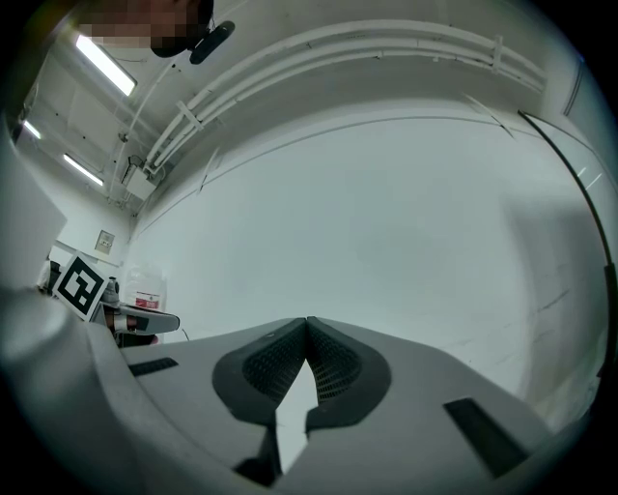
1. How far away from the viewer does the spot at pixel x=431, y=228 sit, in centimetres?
39.6 cm.
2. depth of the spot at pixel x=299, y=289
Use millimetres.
Close to 480 mm.
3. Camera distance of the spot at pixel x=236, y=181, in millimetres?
Approximately 923 mm.
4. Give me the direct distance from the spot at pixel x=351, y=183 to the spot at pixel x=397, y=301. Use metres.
About 0.472 m apart.
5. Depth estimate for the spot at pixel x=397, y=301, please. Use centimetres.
Somewhere near 36.4 cm.
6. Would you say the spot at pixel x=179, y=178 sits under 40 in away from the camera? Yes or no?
No.
